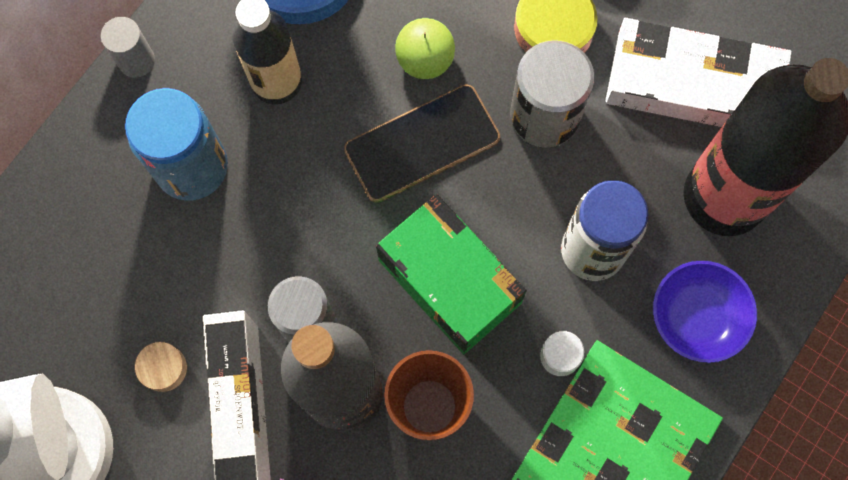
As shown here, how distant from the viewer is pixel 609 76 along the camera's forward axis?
1181 mm

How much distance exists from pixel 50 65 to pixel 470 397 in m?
0.76

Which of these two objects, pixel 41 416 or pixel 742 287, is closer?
pixel 41 416

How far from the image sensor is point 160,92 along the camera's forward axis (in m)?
1.04

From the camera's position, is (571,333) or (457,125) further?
(457,125)

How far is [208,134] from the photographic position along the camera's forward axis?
3.461ft

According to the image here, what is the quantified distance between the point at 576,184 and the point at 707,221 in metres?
0.14

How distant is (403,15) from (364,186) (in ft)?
0.66

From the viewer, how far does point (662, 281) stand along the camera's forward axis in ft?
3.59

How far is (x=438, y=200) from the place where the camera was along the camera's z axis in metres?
1.08

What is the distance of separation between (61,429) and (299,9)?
1.606 ft

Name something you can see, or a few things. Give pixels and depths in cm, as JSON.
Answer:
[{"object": "cylinder", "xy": [562, 353], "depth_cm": 107.6}]

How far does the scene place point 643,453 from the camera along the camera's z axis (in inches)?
42.15

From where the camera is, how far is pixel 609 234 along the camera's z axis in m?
0.99

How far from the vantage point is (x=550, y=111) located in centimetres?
105.9

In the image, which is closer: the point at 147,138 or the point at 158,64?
the point at 147,138

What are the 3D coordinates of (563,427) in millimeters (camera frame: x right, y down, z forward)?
(135, 182, 1078)

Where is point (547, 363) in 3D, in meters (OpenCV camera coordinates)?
(0.119, 0.119, 1.074)
